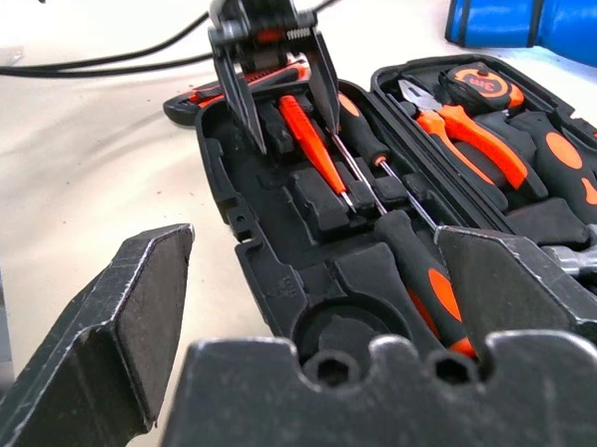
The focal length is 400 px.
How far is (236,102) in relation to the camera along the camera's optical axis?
24.3 cm

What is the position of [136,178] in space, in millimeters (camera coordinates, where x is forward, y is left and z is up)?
(254, 106, 30)

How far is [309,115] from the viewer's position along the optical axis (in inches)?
10.78

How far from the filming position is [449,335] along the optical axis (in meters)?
0.171

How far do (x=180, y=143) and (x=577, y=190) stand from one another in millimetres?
252

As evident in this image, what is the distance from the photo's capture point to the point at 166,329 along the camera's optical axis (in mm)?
76

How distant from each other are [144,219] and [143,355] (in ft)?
0.593

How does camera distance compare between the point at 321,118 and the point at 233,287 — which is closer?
the point at 233,287

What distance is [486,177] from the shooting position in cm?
24.0

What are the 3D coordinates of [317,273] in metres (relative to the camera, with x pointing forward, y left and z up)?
(0.198, -0.010, -0.025)

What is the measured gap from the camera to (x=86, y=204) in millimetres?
238

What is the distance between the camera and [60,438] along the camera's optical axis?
53 millimetres

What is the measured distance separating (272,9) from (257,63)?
0.037 m

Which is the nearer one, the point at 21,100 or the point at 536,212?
the point at 536,212

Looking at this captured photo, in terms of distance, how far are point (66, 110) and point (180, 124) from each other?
0.094 m

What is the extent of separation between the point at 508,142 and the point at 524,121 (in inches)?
1.20

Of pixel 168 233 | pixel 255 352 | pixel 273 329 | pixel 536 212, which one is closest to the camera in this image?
pixel 255 352

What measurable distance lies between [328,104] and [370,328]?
0.150 meters

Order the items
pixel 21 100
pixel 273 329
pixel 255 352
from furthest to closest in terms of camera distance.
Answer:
pixel 21 100
pixel 273 329
pixel 255 352

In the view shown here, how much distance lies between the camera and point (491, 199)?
0.735ft

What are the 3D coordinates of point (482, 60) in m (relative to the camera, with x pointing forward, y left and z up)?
(0.323, -0.149, 0.133)

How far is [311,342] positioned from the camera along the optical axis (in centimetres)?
17.7

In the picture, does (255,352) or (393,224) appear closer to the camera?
(255,352)
